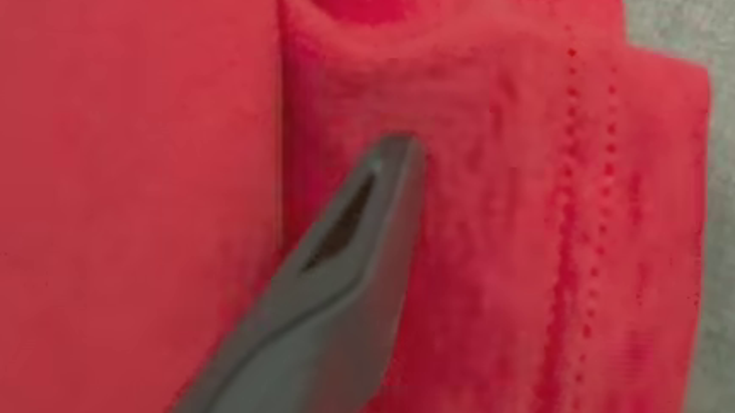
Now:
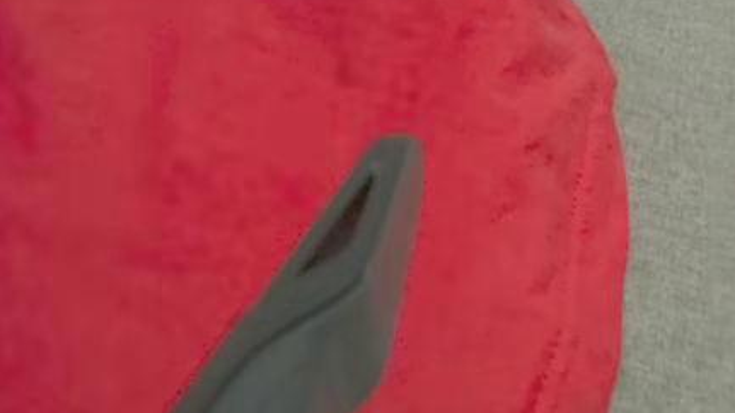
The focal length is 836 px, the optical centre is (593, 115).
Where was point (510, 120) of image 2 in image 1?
moved
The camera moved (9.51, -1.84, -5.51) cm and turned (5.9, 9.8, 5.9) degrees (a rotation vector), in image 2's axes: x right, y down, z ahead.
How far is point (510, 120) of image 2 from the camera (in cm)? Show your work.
In image 1: it moved, so can't triangulate
Depth ≈ 19.4 cm
